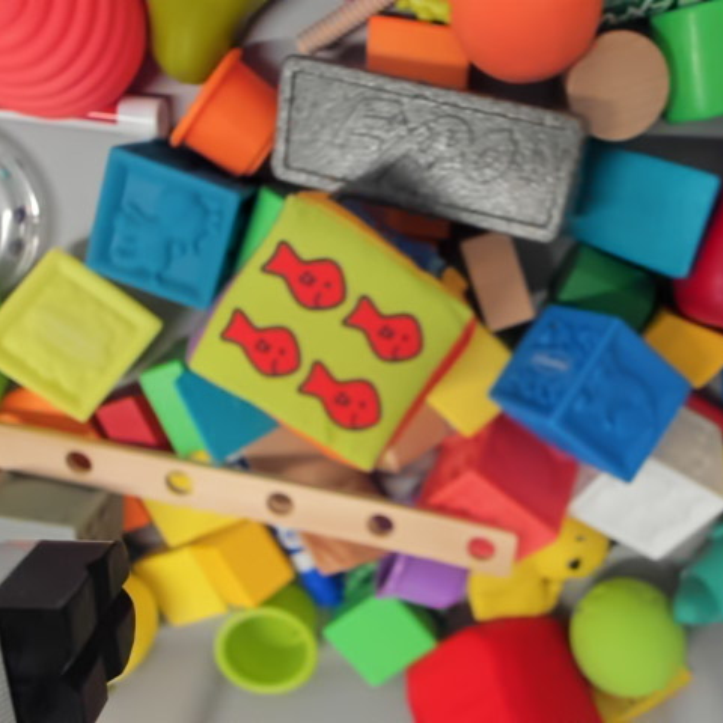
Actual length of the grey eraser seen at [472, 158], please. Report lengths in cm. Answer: It measures roughly 12.6 centimetres.
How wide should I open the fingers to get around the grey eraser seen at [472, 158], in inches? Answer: About 1.9 inches.
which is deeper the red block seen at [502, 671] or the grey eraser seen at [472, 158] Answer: That would be the red block.
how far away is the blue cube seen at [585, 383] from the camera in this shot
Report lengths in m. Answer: Close to 0.314 metres.
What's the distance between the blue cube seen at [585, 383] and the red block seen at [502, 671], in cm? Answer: Straight line: 16.9 centimetres.
